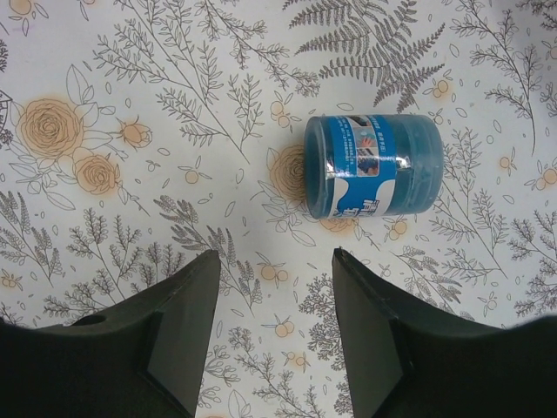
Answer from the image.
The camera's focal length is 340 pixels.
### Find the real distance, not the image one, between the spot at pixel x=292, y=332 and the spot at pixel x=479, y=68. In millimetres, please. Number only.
244

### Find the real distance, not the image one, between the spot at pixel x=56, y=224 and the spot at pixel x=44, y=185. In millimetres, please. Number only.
27

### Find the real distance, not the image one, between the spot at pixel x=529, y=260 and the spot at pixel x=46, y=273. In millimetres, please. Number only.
373

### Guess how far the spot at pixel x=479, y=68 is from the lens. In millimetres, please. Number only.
253

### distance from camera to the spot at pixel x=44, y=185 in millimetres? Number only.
232

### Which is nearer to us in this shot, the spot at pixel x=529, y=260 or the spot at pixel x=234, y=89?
spot at pixel x=234, y=89

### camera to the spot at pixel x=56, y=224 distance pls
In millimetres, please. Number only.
236

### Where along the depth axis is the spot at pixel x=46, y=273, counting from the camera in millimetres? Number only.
239

